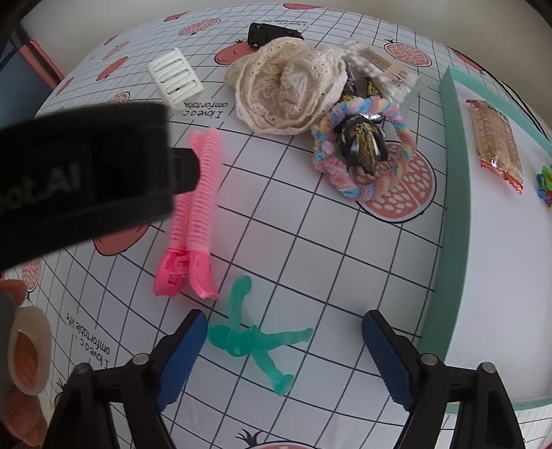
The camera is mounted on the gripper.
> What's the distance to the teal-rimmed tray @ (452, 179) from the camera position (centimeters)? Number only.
12.3
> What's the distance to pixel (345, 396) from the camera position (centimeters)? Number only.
9.8
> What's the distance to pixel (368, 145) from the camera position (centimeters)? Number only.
11.2
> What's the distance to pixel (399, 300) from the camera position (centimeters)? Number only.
11.3
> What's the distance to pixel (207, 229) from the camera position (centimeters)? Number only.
11.9
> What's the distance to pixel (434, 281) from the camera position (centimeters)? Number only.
11.4
